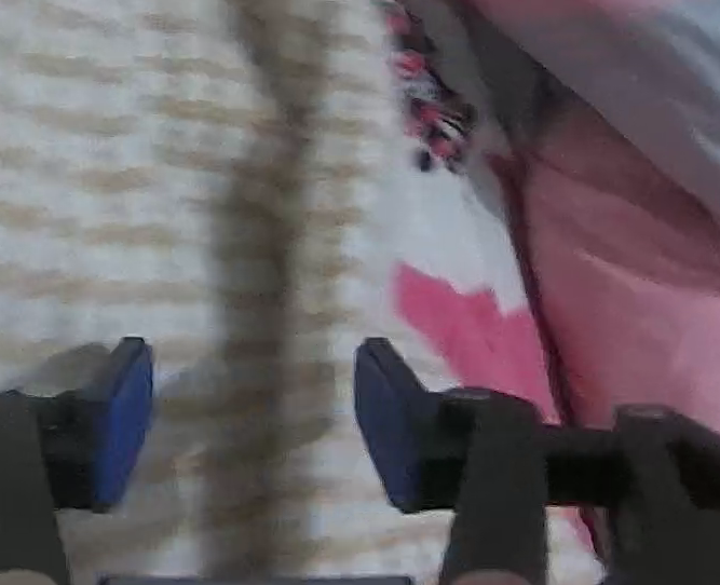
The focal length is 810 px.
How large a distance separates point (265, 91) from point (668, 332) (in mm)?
259

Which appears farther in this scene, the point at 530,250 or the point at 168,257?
the point at 530,250

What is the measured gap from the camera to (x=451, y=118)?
394 millimetres

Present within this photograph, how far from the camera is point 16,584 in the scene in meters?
0.062

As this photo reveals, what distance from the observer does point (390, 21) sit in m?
0.347

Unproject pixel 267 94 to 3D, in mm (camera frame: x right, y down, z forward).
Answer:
(-26, -56, 220)

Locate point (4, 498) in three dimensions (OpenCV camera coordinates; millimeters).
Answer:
(-35, 22, 75)

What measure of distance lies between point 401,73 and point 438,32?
2.96 inches

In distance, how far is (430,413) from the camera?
0.348ft

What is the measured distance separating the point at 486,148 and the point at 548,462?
1.133 feet

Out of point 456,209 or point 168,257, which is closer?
point 168,257

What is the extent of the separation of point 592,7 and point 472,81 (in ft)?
0.352

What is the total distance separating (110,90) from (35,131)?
0.026 meters

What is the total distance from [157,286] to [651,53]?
0.796ft

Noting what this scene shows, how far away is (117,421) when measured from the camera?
0.103 meters

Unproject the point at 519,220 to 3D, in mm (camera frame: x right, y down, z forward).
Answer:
(88, -38, 434)

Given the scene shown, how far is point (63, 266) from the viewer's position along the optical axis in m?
0.163

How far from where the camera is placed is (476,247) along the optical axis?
368 millimetres

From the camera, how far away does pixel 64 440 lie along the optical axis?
91 mm

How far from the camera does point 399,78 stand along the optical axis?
34.7 cm
